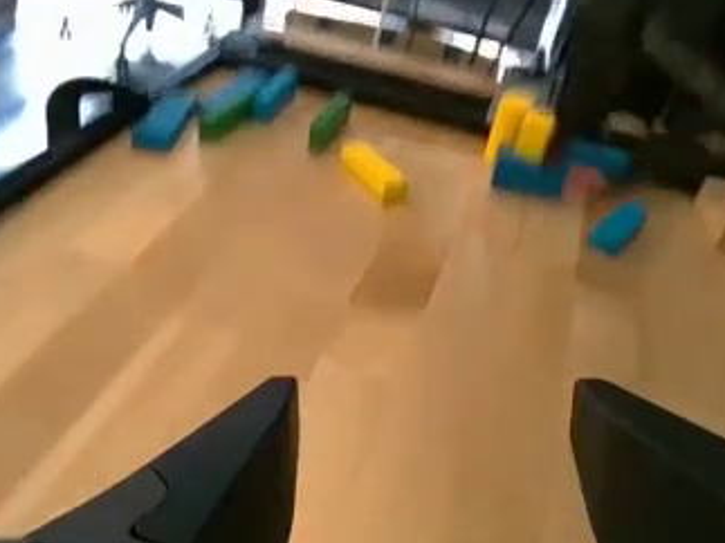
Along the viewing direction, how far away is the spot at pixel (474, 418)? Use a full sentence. In this image, the depth of the spot at pixel (474, 418) is roughly 394 mm.
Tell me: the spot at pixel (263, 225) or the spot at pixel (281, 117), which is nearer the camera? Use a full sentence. Of the two, the spot at pixel (263, 225) and the spot at pixel (281, 117), the one nearest the camera is the spot at pixel (263, 225).
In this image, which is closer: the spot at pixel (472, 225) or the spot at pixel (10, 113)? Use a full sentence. Of the spot at pixel (472, 225) and the spot at pixel (10, 113), the lower depth value goes to the spot at pixel (472, 225).
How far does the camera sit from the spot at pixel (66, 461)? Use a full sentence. The depth at the spot at pixel (66, 461) is 332 mm.
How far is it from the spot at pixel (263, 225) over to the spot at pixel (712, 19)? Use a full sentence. The distance from the spot at pixel (263, 225) to the spot at pixel (712, 19) is 316 mm.
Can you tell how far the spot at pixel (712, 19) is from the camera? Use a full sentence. By my estimate, the spot at pixel (712, 19) is 289 mm from the camera.
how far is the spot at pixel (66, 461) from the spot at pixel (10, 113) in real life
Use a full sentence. Measured in 3D, the distance from the spot at pixel (10, 113) to the spot at pixel (66, 461) is 2349 mm.
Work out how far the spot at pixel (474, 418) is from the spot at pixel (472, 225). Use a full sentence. The segment joining the spot at pixel (474, 418) and the spot at pixel (472, 225) has a length of 203 mm.
